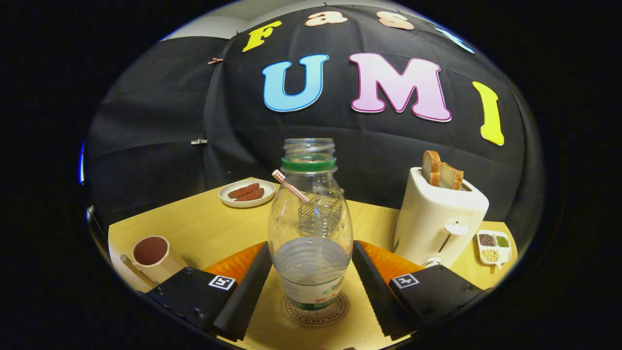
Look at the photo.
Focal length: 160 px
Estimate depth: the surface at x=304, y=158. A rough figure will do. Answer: The camera is 9 cm from the surface at x=304, y=158.
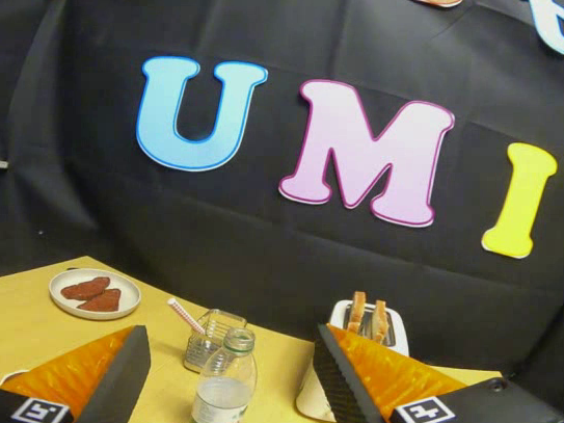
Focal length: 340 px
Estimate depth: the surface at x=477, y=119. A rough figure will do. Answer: The camera is 63 cm from the surface at x=477, y=119.
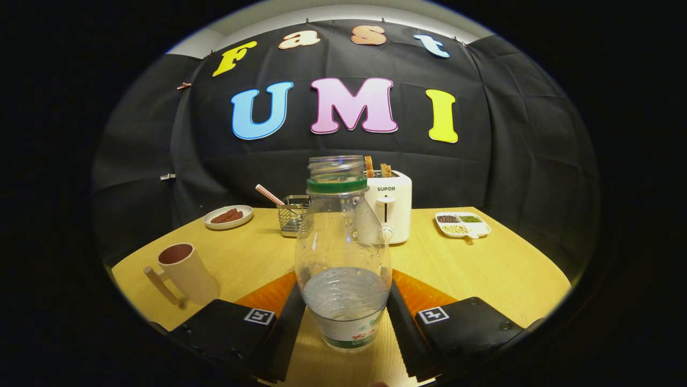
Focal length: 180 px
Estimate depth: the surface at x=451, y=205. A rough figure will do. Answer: The camera is 69 cm from the surface at x=451, y=205.
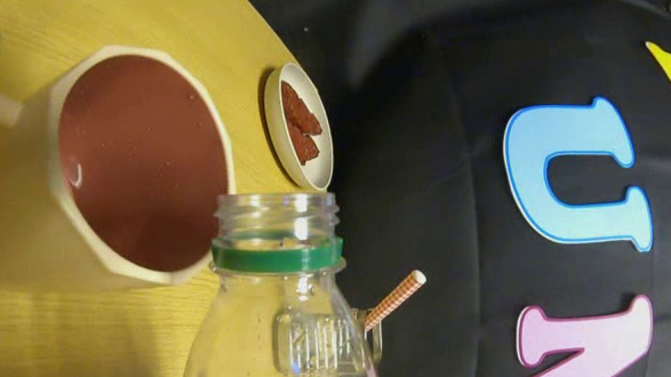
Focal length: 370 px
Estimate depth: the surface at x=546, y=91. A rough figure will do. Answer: The camera is 64 cm from the surface at x=546, y=91.
